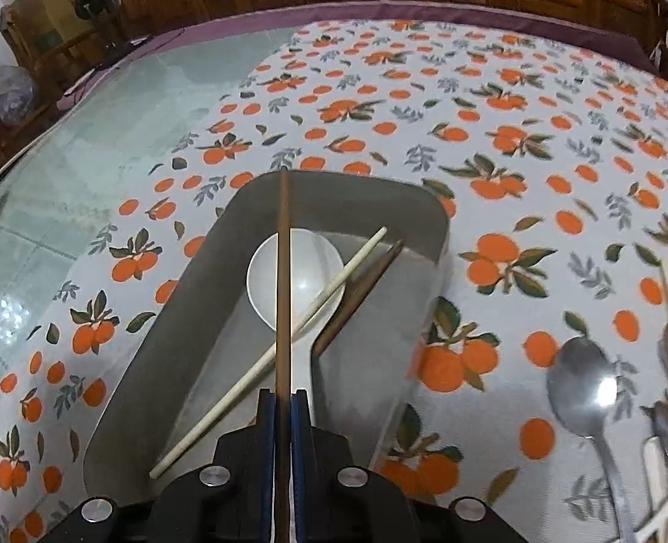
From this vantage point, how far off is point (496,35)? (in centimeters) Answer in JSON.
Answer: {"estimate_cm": 44}
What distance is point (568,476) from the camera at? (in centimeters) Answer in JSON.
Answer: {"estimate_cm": 14}
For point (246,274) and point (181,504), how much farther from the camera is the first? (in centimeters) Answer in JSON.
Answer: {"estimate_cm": 17}
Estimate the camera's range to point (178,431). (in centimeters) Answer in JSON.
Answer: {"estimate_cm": 19}
